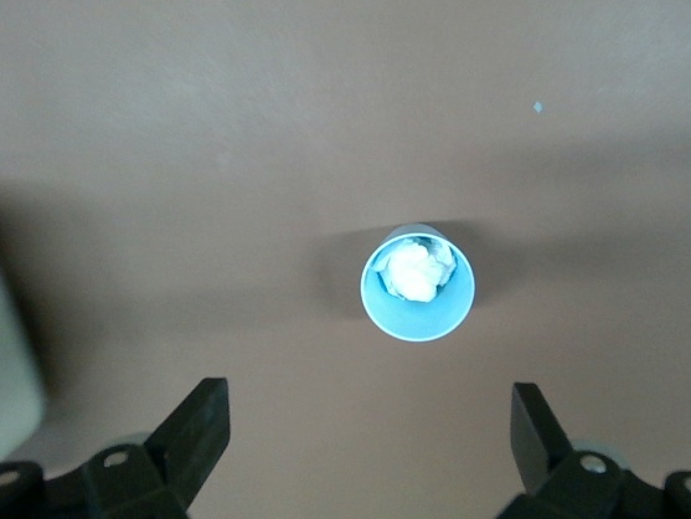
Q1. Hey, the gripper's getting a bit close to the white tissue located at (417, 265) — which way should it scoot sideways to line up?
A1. right

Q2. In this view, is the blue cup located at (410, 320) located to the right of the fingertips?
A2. yes

